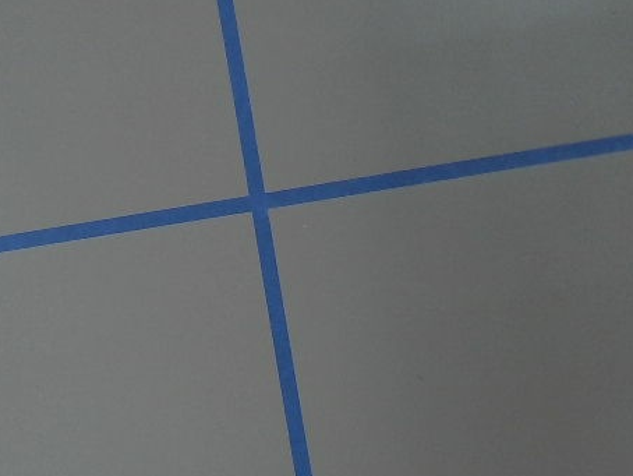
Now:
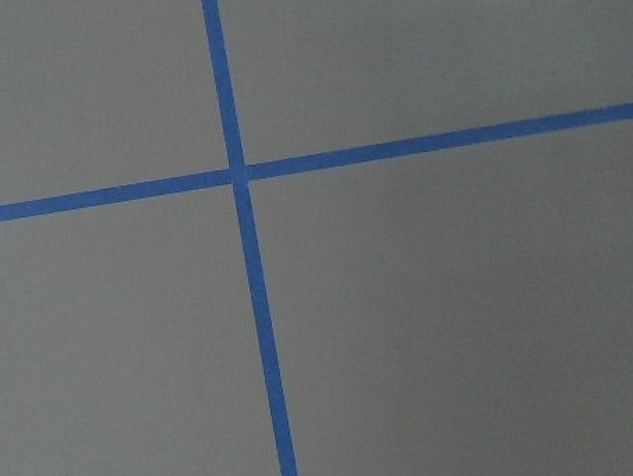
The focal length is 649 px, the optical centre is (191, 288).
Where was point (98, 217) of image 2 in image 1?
[116, 245]
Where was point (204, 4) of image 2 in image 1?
[223, 28]
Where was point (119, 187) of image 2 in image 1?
[137, 215]
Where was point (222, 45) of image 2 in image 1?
[242, 70]
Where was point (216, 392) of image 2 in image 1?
[236, 424]
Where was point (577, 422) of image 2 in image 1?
[603, 455]
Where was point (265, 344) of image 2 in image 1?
[285, 374]
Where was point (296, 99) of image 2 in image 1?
[317, 125]
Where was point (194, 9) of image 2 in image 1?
[213, 33]
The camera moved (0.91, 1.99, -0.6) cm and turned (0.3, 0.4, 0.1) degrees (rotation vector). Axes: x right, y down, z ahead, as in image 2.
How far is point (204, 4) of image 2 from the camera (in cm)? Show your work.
Match in image 1: (223, 28)
Lens distortion: small
With the camera's turn undone = (223, 28) rotated by (-0.3, -0.4, -0.1) degrees = (218, 32)
Parallax in y = 32 - 4 = 28 px
Pixels from centre = 32 - 288 = -256 px
Depth = (focal length * move down - pixels from centre * move ahead) / parallax = (649 * 1.99 - (-256) * (-0.6)) / 28 = (1291.51 - 153.6) / 28 = 1137.91 / 28 = 40.6 cm
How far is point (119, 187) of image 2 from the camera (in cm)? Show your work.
Match in image 1: (137, 215)
Lens distortion: small
With the camera's turn undone = (137, 215) rotated by (-0.3, -0.4, -0.1) degrees = (132, 218)
Parallax in y = 218 - 187 = 31 px
Pixels from centre = 218 - 288 = -70 px
Depth = (focal length * move down - pixels from centre * move ahead) / parallax = (649 * 1.99 - (-70) * (-0.6)) / 31 = (1291.51 - 42) / 31 = 1249.51 / 31 = 40.3 cm
